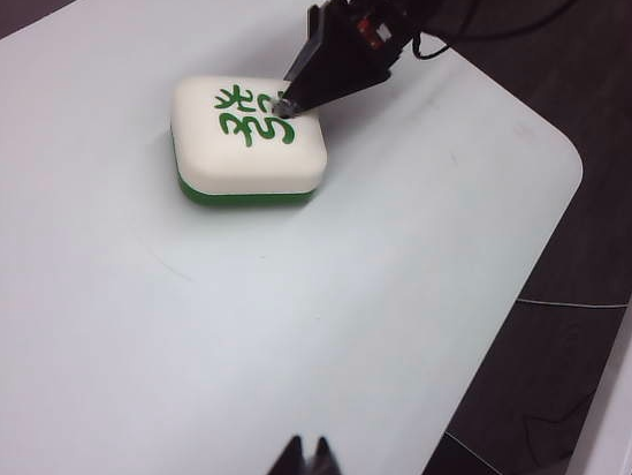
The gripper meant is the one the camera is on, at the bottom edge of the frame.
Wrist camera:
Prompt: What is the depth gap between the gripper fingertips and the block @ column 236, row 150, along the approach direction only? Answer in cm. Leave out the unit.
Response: 27.7

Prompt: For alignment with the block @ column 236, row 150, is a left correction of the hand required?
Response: yep

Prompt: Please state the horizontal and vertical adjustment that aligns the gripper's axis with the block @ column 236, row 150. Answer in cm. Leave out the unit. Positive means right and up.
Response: (-7.5, -3.5)

